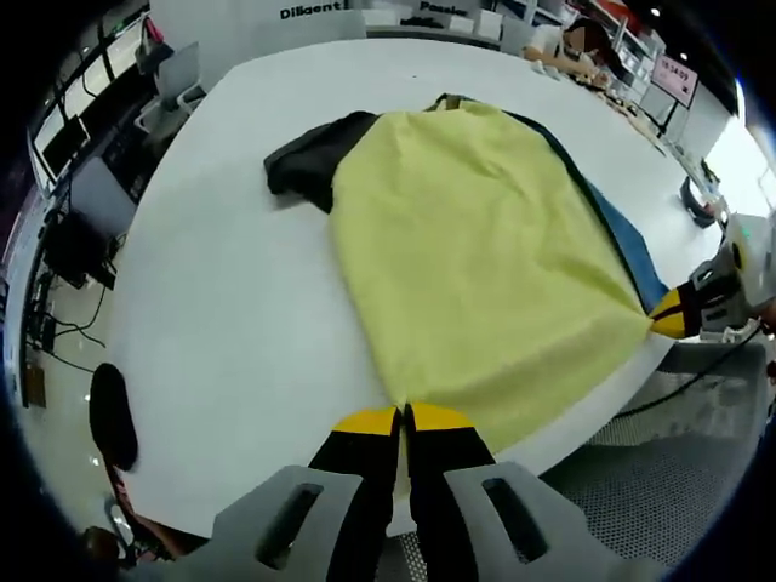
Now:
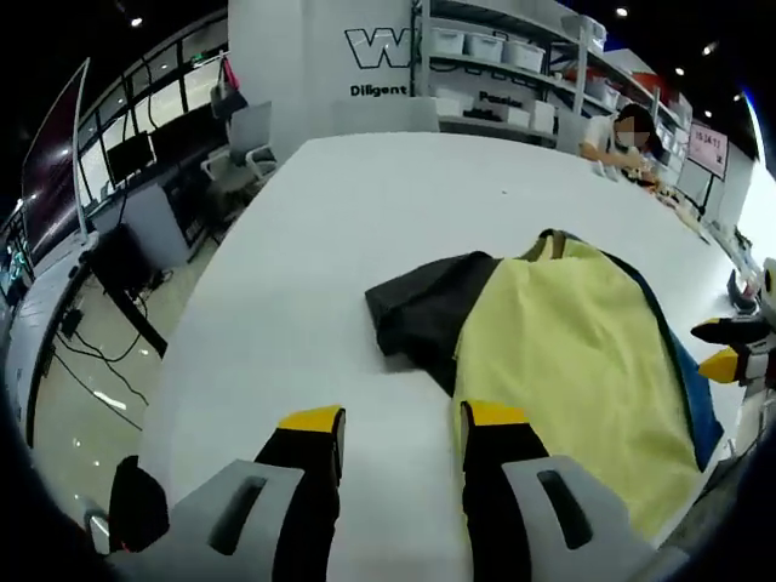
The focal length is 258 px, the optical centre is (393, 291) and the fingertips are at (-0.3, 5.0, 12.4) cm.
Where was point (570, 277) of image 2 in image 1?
[457, 123]
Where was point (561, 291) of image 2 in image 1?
[446, 133]
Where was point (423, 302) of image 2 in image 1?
[308, 150]
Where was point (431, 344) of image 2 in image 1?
[312, 176]
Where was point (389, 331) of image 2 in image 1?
[275, 173]
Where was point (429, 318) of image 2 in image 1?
[312, 159]
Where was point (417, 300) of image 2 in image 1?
[302, 149]
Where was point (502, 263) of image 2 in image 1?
[382, 117]
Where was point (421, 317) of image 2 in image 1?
[303, 159]
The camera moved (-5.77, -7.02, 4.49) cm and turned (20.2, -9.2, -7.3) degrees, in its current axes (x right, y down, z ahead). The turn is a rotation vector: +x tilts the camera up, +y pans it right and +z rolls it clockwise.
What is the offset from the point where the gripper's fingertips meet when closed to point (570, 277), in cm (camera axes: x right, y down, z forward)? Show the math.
Same point in image 1: (457, 123)
Lens distortion: too large to triangulate
Depth ≈ 23.5 cm
Right of the camera ≈ 19.4 cm
Down from the camera ≈ -1.5 cm
Offset = (right, down, depth) - fingertips = (19.4, -1.5, 23.5) - (-0.3, 5.0, 12.4) = (19.7, -6.5, 11.1) cm
Would closing now pinch that exact spot? no
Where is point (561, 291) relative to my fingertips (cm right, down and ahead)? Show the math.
Same point in image 1: (446, 133)
Lens distortion: too large to triangulate
Depth ≈ 22.6 cm
Right of the camera ≈ 17.4 cm
Down from the camera ≈ 0.1 cm
Offset = (right, down, depth) - fingertips = (17.4, 0.1, 22.6) - (-0.3, 5.0, 12.4) = (17.7, -4.9, 10.2) cm
Would closing now pinch that exact spot? no
